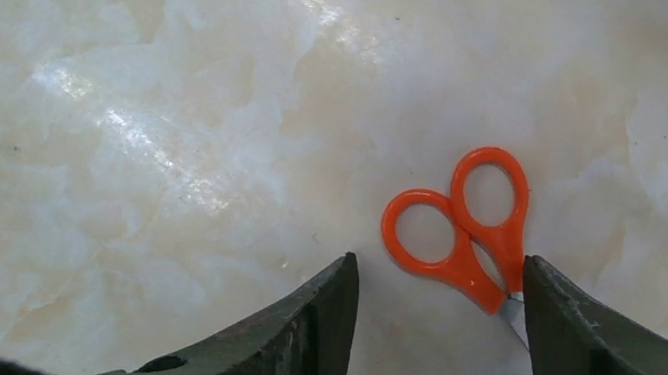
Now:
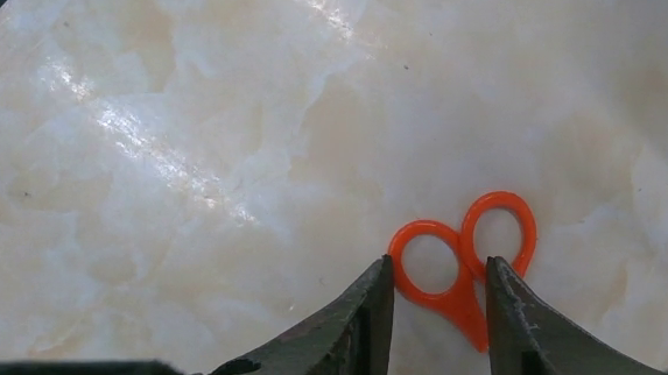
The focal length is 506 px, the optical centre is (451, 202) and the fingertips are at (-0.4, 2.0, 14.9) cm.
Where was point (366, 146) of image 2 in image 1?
[357, 98]
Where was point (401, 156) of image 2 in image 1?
[393, 109]
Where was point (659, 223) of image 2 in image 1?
[655, 177]
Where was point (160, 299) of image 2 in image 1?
[152, 256]
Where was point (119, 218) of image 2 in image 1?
[109, 172]
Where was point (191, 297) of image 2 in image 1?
[183, 254]
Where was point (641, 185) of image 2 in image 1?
[637, 139]
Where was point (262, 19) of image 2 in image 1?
out of view
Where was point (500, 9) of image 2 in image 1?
out of view
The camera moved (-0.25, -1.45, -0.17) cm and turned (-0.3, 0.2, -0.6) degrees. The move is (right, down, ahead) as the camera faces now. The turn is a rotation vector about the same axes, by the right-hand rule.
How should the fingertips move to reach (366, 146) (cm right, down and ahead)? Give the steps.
Same point in image 1: (357, 98)
Lens distortion: small
With the camera's turn undone = (357, 98) rotated by (0.3, -0.2, 0.6) degrees = (356, 94)
Disparity in y = 94 − 146 = -52 px
Pixels from centre = 94 − 202 = -108 px
Depth = (focal length × move down − pixels from centre × move ahead) / disparity = (506 × (-1.45) − (-108) × (-0.17)) / (-52) = (-733.7 − 18.36) / (-52) = -752.06 / (-52) = 14.5 cm
Right of the camera = (x − centre x) × depth / focal length = (366 − 451) × 14.5 / 506 = -2.4 cm
Down from the camera = (y − centre y) × depth / focal length = (146 − 202) × 14.5 / 506 = -1.6 cm
From the fingertips = (right, down, depth) − fingertips = (-2.4, -1.6, 14.5) − (-0.4, 2.0, 14.9) = (-2.0, -3.6, -0.4) cm
Between the fingers? no
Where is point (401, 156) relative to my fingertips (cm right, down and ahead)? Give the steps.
Same point in image 1: (393, 109)
Lens distortion: small
With the camera's turn undone = (393, 109) rotated by (0.3, -0.2, 0.6) degrees = (392, 106)
Disparity in y = 106 − 156 = -50 px
Pixels from centre = 106 − 202 = -96 px
Depth = (focal length × move down − pixels from centre × move ahead) / disparity = (506 × (-1.45) − (-96) × (-0.17)) / (-50) = (-733.7 − 16.32) / (-50) = -750.02 / (-50) = 15.0 cm
Right of the camera = (x − centre x) × depth / focal length = (401 − 451) × 15.0 / 506 = -1.5 cm
Down from the camera = (y − centre y) × depth / focal length = (156 − 202) × 15.0 / 506 = -1.4 cm
From the fingertips = (right, down, depth) − fingertips = (-1.5, -1.4, 15.0) − (-0.4, 2.0, 14.9) = (-1.1, -3.4, 0.1) cm
Between the fingers? no
